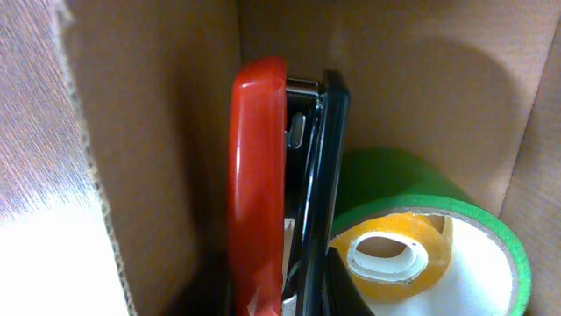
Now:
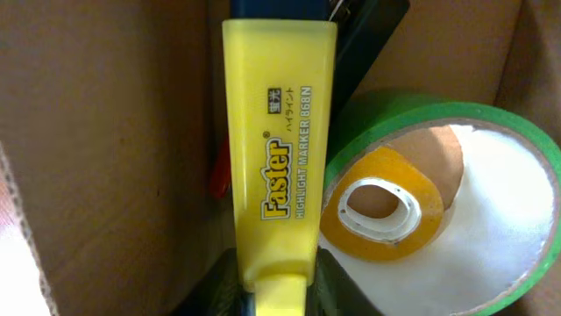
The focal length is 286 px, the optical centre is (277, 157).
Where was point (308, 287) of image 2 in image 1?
moved
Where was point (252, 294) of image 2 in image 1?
moved
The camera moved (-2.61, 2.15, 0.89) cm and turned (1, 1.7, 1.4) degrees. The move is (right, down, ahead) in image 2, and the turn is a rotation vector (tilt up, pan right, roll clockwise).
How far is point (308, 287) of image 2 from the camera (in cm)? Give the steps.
In image 1: it moved, so can't triangulate
Depth ≈ 8.1 cm
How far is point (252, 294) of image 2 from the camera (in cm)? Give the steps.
In image 1: it moved, so can't triangulate
Depth ≈ 8.2 cm
